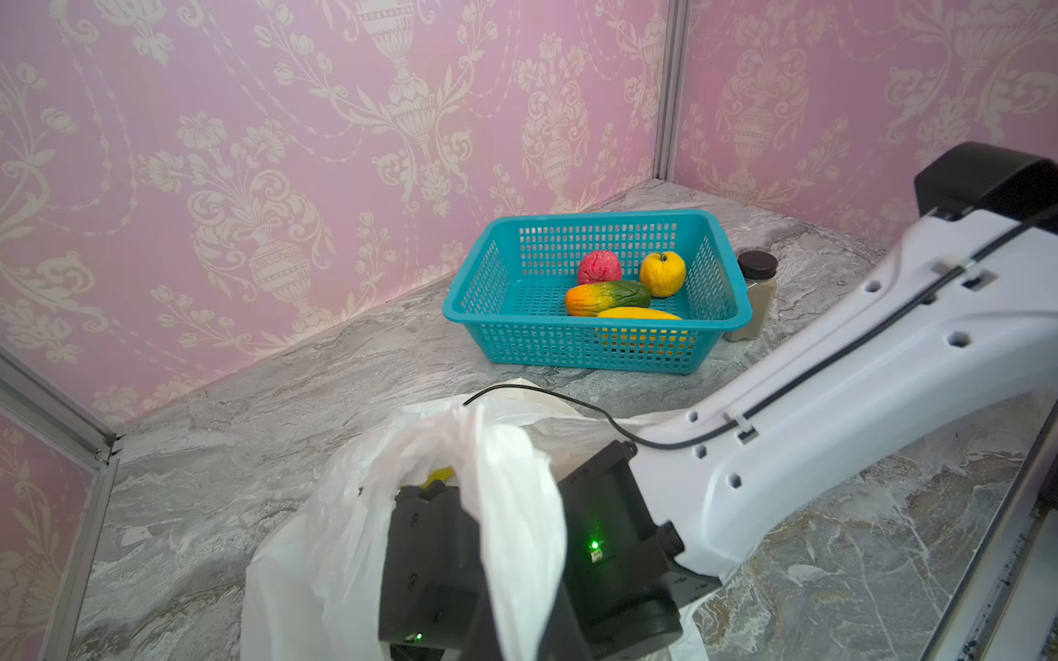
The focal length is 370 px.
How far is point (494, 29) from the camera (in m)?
0.611
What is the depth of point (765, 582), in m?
0.303
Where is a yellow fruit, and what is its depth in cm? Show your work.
Pixel: (663, 271)
Edges: (640, 274), (685, 274)
Apparent span = 685 - 640 = 45 px
Actual span: about 6.4 cm
Distance from the camera = focal length * actual span / apparent span = 370 * 6.4 / 45 = 52.6 cm
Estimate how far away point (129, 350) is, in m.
0.533
